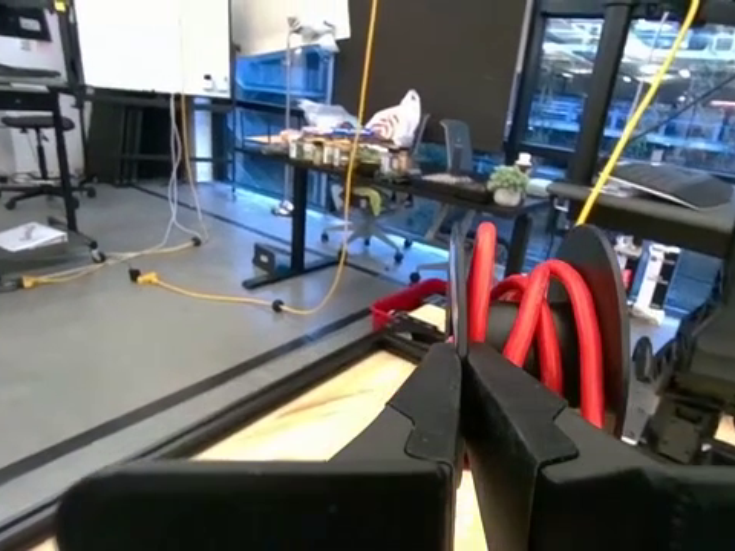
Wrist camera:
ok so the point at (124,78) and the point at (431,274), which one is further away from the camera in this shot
point at (124,78)

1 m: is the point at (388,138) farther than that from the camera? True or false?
true

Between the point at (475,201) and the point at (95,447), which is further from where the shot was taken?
point at (475,201)

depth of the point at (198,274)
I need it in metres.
3.14

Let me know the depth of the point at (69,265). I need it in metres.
3.07

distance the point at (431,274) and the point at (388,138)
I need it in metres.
1.08

